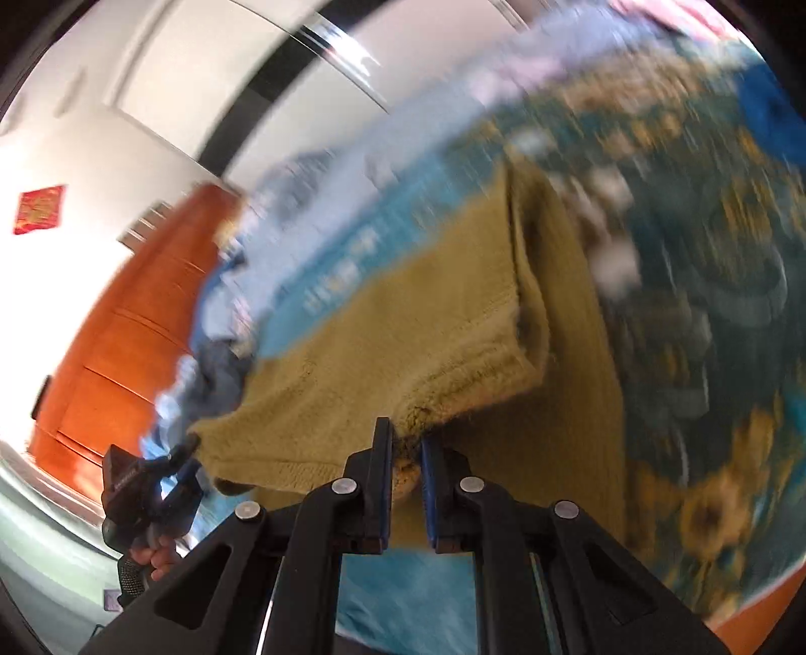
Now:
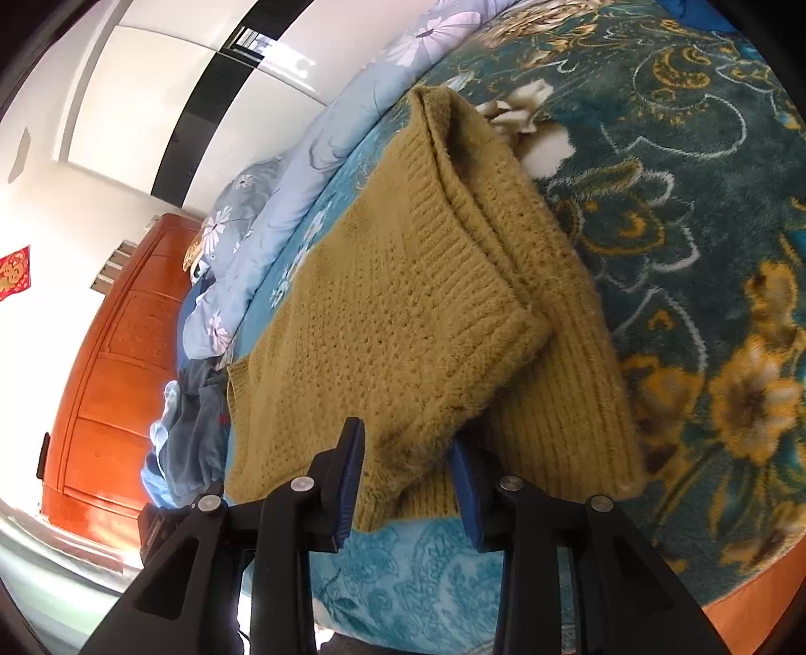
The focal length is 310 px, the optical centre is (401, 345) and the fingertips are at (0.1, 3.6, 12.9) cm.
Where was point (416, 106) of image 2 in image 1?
[502, 179]
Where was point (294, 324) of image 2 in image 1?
[340, 344]
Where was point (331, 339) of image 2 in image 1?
[377, 371]
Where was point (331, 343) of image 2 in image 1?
[376, 374]
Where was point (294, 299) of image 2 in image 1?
[343, 319]
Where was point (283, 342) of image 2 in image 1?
[324, 356]
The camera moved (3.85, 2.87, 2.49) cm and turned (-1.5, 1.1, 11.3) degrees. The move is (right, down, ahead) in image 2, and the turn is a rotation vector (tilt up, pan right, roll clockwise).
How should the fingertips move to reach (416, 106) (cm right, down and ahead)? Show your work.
Same point in image 1: (502, 179)
Lens distortion: too large to triangulate
Estimated depth ≈ 16.1 cm
Right of the camera ≈ 1.0 cm
Down from the camera ≈ -16.0 cm
From the fingertips = (right, down, depth) − fingertips = (1.0, -16.0, 16.1) − (0.1, 3.6, 12.9) = (0.9, -19.6, 3.2) cm
If I closed now, would that point be between the fingertips? no
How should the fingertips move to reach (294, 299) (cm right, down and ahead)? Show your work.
Same point in image 1: (343, 319)
Lens distortion: too large to triangulate
Estimated depth ≈ 29.2 cm
Right of the camera ≈ -10.6 cm
Down from the camera ≈ -4.6 cm
From the fingertips = (right, down, depth) − fingertips = (-10.6, -4.6, 29.2) − (0.1, 3.6, 12.9) = (-10.7, -8.2, 16.3) cm
If I closed now, would that point be between the fingertips? no
